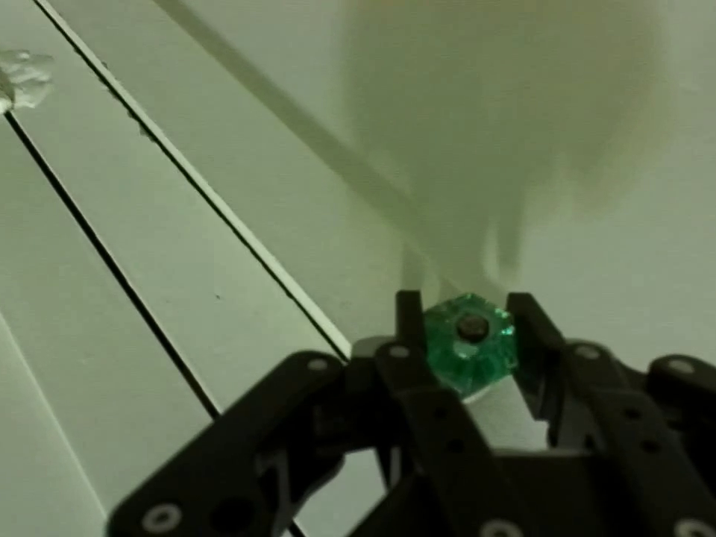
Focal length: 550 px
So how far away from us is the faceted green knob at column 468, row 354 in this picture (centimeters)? ~15.0 centimeters
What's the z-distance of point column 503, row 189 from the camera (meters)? ~0.238 meters
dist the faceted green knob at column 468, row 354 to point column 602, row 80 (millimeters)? ~188 millimeters
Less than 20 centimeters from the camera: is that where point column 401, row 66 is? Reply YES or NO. NO
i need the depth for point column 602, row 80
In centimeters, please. ~26.9 centimeters
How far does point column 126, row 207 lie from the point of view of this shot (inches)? ~9.5 inches
